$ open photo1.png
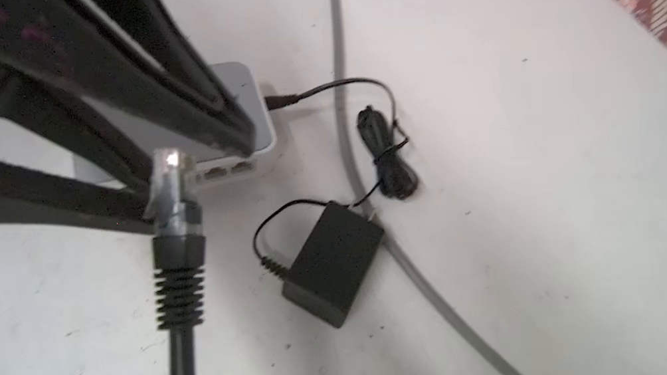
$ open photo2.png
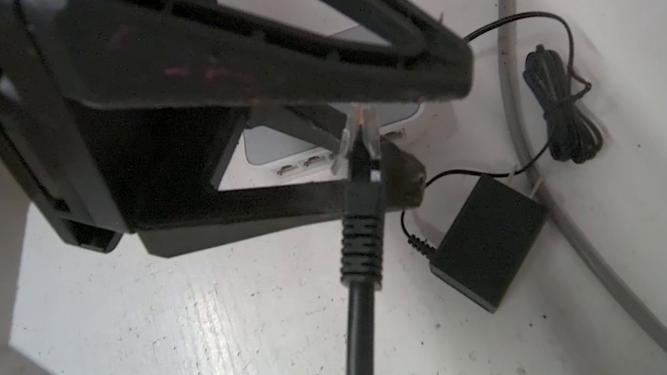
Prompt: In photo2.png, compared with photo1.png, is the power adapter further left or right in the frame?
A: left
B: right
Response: B

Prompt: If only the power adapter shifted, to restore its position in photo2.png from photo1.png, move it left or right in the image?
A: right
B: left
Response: A

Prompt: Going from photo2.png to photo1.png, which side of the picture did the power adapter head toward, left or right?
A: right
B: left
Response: B

